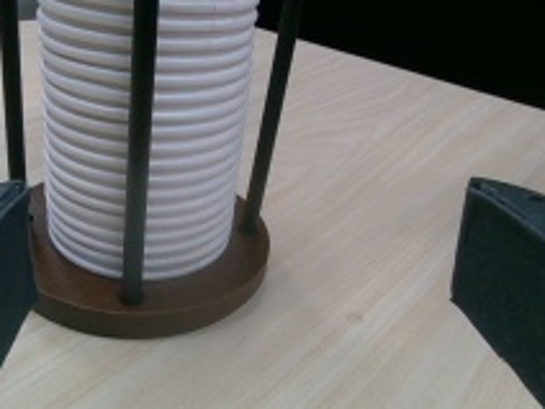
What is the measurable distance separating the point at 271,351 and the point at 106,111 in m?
0.10

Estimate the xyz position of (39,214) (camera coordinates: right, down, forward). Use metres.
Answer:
(-0.094, 0.004, 0.216)

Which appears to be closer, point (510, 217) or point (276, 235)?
point (510, 217)

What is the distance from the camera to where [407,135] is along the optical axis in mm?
414

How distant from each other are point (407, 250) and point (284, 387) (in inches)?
4.44

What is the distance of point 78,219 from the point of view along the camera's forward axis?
7.25 inches

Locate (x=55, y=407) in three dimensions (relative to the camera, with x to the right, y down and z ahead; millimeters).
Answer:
(-62, 58, 153)

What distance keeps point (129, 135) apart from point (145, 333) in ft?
0.23

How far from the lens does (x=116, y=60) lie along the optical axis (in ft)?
0.50

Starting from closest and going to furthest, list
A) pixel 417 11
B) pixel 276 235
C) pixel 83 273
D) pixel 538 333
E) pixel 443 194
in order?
1. pixel 538 333
2. pixel 83 273
3. pixel 276 235
4. pixel 443 194
5. pixel 417 11

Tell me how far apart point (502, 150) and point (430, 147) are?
0.06 metres

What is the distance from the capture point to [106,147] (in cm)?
16.7

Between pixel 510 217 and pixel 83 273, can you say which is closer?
pixel 510 217

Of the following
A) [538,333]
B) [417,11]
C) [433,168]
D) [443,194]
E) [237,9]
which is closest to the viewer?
[538,333]

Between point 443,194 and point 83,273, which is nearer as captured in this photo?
point 83,273

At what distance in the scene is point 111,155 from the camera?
0.552 feet

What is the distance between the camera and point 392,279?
247 mm

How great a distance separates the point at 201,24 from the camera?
0.15 m

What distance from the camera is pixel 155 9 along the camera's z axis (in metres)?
0.14

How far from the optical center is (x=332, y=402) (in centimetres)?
18.0

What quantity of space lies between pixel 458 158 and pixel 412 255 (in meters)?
0.15

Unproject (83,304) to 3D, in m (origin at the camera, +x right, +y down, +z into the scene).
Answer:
(-0.062, 0.033, 0.176)

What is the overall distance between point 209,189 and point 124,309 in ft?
0.16
